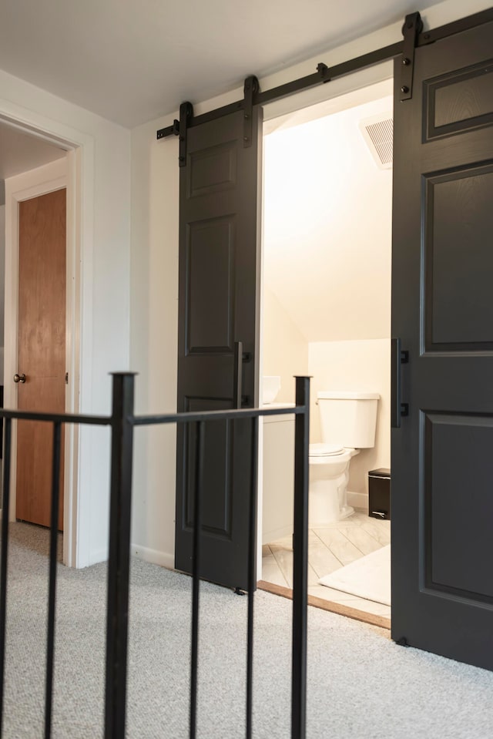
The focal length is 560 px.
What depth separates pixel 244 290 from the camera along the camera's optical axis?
2551 mm

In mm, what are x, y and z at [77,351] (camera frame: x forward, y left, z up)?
(2906, 874, 96)

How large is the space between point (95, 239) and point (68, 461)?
1169mm

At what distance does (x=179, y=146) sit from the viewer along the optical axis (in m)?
2.87

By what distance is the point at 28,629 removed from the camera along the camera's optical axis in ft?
6.92

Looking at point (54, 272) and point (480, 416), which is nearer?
point (480, 416)

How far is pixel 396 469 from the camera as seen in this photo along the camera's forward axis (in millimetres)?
2072

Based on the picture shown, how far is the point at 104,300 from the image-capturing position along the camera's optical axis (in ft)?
9.87

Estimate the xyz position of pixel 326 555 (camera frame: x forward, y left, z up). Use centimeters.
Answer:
(302, -43, -100)

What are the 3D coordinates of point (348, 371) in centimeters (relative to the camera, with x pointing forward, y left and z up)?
(424, -77, -2)

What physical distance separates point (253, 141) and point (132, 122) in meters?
0.90

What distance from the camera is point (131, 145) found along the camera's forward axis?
3146mm

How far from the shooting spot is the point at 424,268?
6.65 feet

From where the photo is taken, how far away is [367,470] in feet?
13.6

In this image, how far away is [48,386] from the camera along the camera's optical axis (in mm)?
3564

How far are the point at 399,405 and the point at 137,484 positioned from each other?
63.1 inches

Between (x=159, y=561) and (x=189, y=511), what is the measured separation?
1.31ft

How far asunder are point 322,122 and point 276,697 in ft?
9.07

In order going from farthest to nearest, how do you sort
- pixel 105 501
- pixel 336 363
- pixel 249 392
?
pixel 336 363 → pixel 105 501 → pixel 249 392

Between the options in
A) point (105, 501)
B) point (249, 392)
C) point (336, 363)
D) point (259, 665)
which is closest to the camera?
point (259, 665)

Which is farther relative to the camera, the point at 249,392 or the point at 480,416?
the point at 249,392

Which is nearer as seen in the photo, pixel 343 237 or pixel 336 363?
pixel 343 237

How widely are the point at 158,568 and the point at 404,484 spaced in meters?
1.42
